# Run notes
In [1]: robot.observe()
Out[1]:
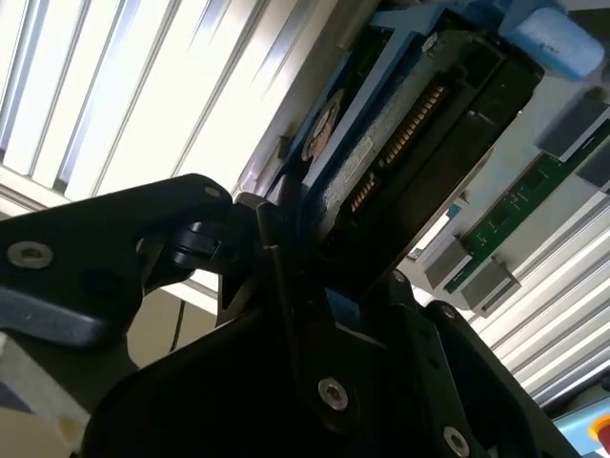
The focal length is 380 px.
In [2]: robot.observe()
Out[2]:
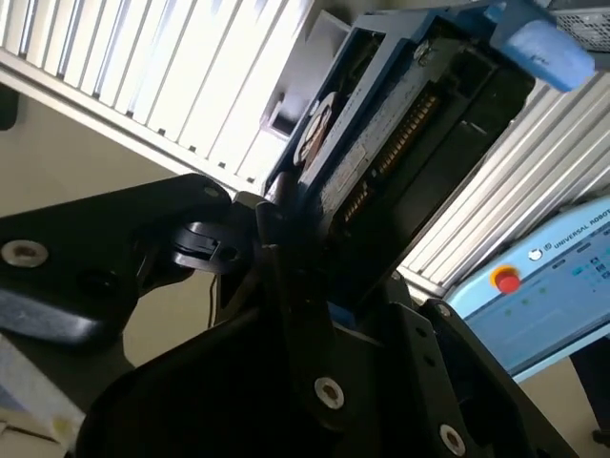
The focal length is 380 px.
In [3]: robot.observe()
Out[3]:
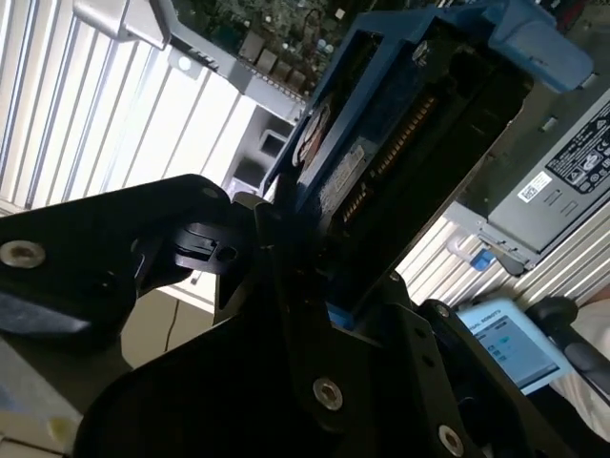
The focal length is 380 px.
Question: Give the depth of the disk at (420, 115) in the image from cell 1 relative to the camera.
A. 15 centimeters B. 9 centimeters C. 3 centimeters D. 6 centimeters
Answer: B

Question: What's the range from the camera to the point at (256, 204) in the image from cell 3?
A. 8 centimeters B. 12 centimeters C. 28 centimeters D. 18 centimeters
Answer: B

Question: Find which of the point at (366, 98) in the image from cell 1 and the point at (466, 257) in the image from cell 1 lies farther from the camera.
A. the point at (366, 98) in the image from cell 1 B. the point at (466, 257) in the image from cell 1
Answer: B

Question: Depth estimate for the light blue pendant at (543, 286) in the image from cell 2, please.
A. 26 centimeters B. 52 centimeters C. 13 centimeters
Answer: B

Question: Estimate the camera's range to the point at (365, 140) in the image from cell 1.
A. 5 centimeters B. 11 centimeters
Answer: B

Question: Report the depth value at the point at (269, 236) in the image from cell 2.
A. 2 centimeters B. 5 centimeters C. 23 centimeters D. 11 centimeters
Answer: D

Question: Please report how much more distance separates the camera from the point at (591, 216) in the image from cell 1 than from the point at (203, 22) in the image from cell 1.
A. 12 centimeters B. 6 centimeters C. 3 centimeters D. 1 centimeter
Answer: B

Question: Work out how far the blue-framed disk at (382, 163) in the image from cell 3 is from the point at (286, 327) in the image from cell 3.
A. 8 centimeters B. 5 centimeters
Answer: B

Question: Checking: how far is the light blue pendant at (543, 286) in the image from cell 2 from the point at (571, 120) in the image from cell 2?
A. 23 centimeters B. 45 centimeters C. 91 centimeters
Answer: A

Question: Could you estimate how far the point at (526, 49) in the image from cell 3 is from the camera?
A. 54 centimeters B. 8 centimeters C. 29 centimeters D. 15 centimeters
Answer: B

